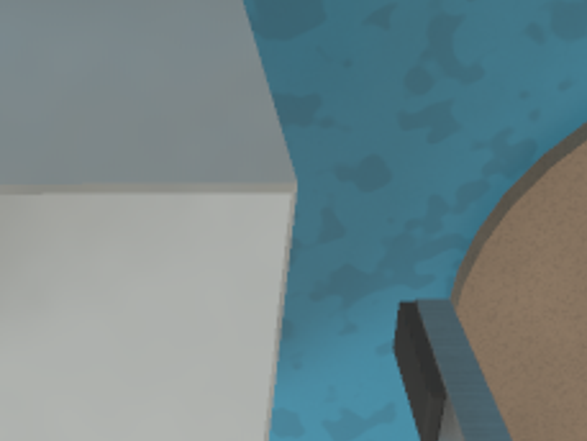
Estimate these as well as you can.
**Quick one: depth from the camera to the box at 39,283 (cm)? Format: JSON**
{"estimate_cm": 13.2}

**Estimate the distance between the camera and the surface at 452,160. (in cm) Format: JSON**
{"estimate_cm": 20.6}

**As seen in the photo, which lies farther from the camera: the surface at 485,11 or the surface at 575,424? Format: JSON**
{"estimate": "surface at 575,424"}

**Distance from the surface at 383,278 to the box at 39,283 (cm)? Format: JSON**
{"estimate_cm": 9.8}

